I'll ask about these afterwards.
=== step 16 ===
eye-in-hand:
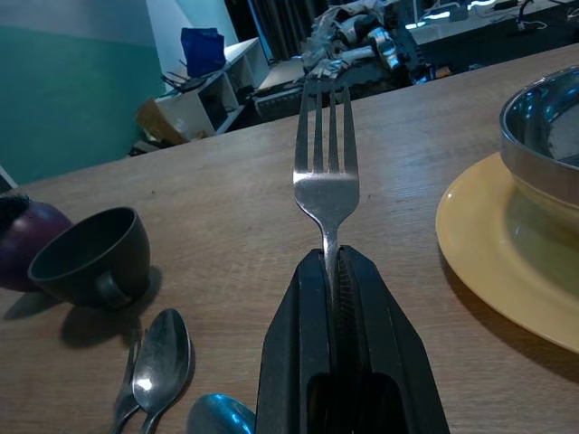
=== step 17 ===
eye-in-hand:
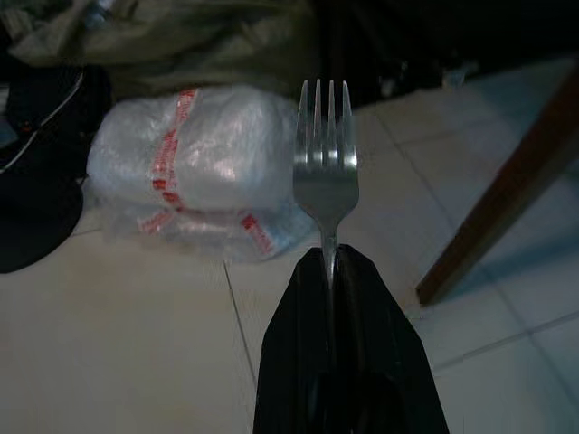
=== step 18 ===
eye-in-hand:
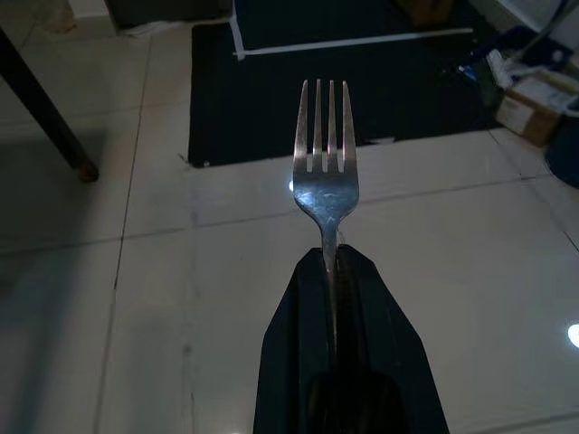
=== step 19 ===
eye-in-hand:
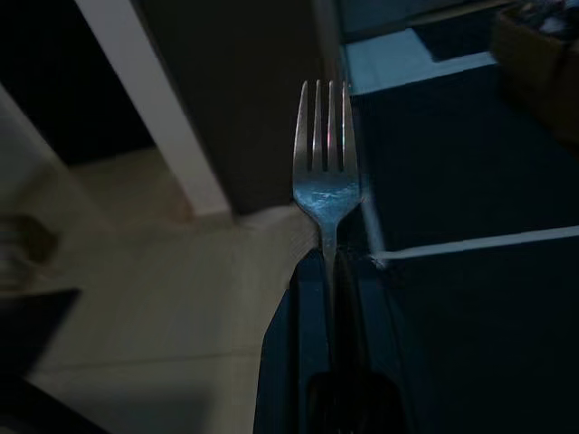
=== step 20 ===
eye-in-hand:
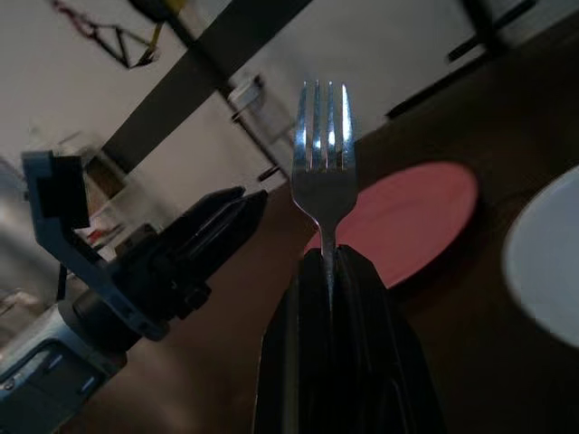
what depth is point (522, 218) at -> 0.247 metres
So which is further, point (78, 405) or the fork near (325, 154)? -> point (78, 405)
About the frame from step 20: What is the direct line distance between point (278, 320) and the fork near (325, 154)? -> 0.072 metres
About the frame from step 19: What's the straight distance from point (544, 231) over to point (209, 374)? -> 0.963 metres
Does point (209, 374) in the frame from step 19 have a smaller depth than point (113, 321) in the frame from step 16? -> no
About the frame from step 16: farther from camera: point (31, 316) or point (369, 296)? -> point (31, 316)
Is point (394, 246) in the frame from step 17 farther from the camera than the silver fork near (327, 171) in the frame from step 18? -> yes
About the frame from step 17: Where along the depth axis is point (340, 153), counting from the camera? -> 0.133 metres
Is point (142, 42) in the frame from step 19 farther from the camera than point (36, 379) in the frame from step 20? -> yes
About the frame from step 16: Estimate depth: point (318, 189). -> 0.129 metres
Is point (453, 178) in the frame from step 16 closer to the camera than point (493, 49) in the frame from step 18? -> yes
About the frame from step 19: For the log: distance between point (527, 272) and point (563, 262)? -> 0.089 metres
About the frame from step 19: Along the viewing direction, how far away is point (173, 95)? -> 1.115 metres
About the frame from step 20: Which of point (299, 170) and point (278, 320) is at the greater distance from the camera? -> point (299, 170)
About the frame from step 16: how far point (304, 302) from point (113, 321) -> 0.264 metres
